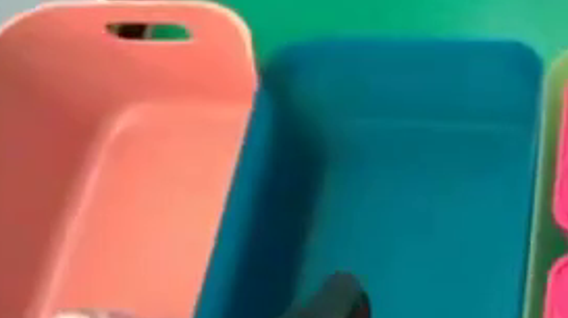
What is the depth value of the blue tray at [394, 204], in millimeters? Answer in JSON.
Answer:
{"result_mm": 334}
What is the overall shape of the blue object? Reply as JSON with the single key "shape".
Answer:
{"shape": "rectangular with rounded corners"}
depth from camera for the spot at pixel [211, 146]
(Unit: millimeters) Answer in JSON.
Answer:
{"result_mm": 391}
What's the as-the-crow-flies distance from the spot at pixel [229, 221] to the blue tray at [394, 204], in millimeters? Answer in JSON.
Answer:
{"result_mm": 87}
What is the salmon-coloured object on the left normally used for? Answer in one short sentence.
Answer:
It is used for holding and carrying small items.
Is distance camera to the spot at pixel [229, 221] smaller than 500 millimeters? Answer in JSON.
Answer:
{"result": true}
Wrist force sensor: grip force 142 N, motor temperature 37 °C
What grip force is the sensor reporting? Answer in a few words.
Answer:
142 N
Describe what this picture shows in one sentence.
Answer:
A salmon-pink bin with a handle slot sits beside a blue bin on a green surface, with part of a light green object and some bright pink shapes at the right edge.
